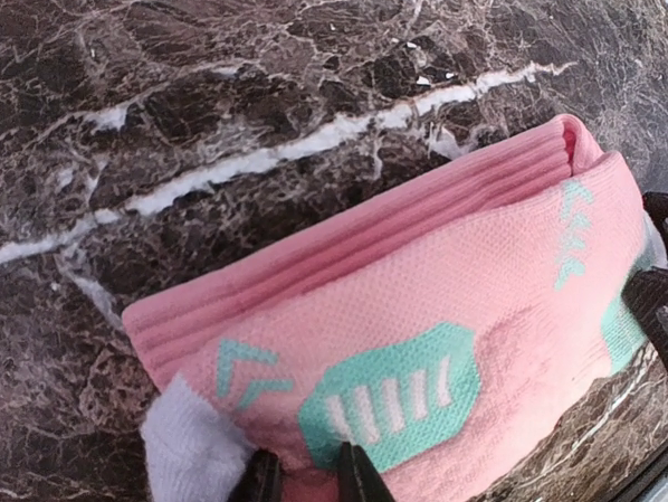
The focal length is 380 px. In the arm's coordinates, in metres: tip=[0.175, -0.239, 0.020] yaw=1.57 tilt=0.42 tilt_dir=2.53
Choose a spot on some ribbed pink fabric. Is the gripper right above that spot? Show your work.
Ribbed pink fabric: pixel (470, 246)
Going straight down, the gripper lands at: (309, 459)
Error right in the image ≈ 0.035 m
Error up in the image ≈ 0.054 m
Image right, in the arm's axes = (cos(yaw), sin(yaw)) = (cos(1.57), sin(1.57)) = (0.001, 1.000)
Image up, in the arm's axes = (-sin(yaw), cos(yaw)) = (-1.000, 0.001)
Move = error right × image right + error up × image up = 0.035 × (0.001, 1.000) + 0.054 × (-1.000, 0.001) = (-0.054, 0.035) m
Target = tip + move = (0.175, -0.239) + (-0.054, 0.035) = (0.121, -0.204) m
Length of the move = √((-0.054)² + 0.035²) = 0.064 m
Lined up (within 0.02 m)? 0.064 ≥ 0.02, so no
